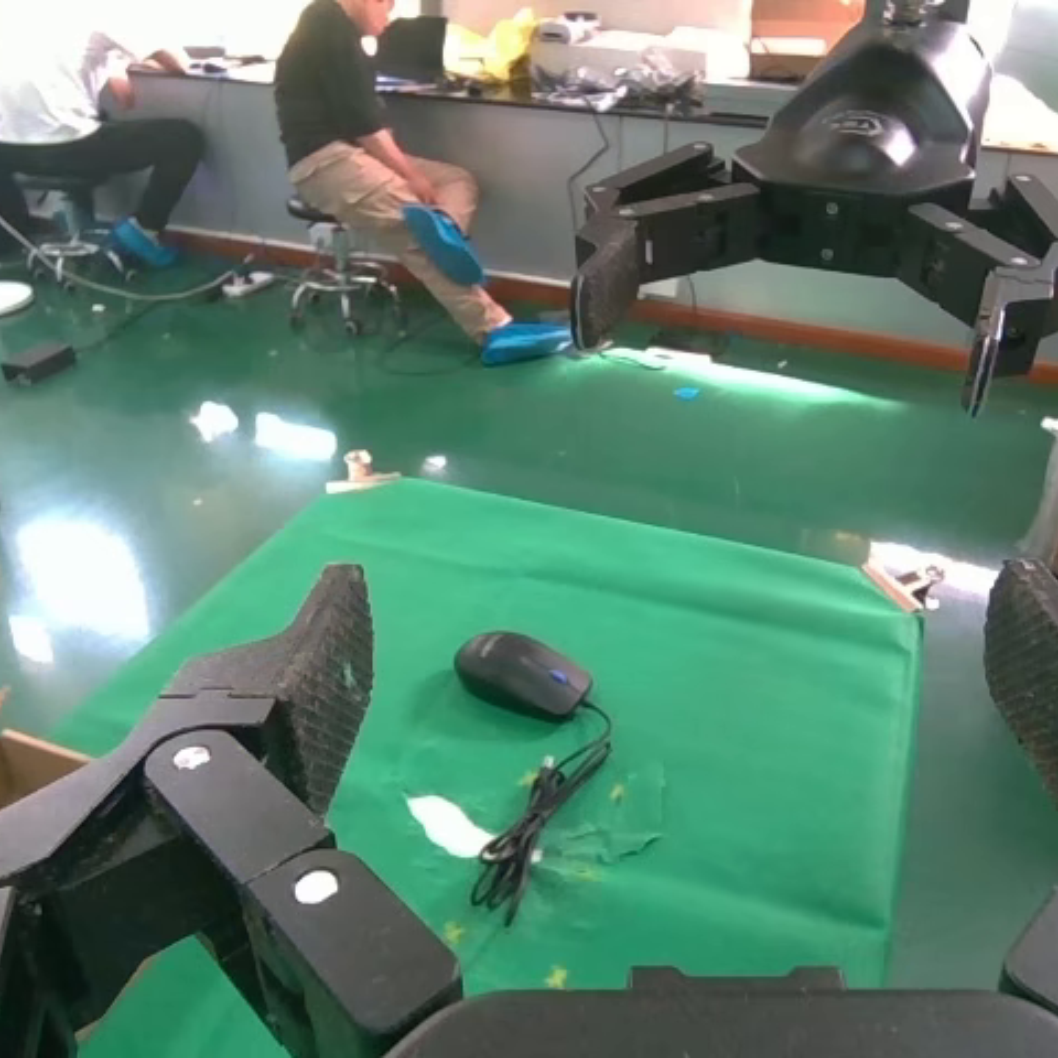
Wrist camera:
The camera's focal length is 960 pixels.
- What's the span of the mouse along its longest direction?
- approx. 10.4 centimeters
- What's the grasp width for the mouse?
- approx. 5.6 centimeters
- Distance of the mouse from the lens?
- approx. 71.8 centimeters
